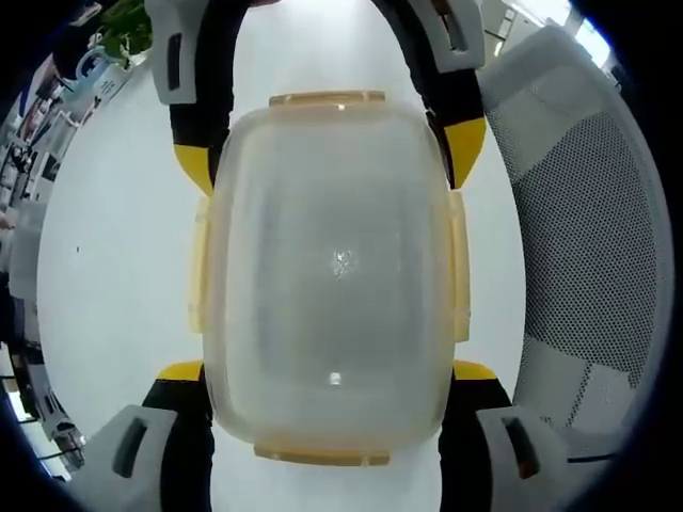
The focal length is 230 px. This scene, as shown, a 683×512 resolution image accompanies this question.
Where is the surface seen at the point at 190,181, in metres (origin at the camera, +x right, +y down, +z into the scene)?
(-0.148, -0.078, 0.184)

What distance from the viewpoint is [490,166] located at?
0.545ft

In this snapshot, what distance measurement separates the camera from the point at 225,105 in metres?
0.078

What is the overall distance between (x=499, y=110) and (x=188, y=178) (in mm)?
361

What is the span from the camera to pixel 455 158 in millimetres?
88

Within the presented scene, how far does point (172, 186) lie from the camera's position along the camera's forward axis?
0.609 ft

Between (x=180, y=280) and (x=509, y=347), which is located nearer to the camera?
(x=509, y=347)

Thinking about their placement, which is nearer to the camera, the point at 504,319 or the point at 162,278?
the point at 504,319

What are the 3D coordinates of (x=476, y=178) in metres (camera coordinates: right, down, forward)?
(0.124, -0.071, 0.165)

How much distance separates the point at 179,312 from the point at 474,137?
24.3 cm

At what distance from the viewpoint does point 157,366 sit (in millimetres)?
158

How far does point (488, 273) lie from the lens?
0.499 feet

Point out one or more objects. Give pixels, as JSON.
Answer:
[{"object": "grey mesh office chair", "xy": [586, 235]}, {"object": "clear plastic food container", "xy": [334, 276]}, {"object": "green plant", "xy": [127, 26]}, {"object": "white worktop", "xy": [117, 276]}]

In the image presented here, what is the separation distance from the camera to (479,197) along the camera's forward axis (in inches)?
6.39

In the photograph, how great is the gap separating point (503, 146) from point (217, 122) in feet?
0.930

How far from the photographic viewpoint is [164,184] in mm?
188

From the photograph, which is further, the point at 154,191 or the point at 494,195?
the point at 154,191

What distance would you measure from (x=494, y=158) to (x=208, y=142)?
0.775 ft
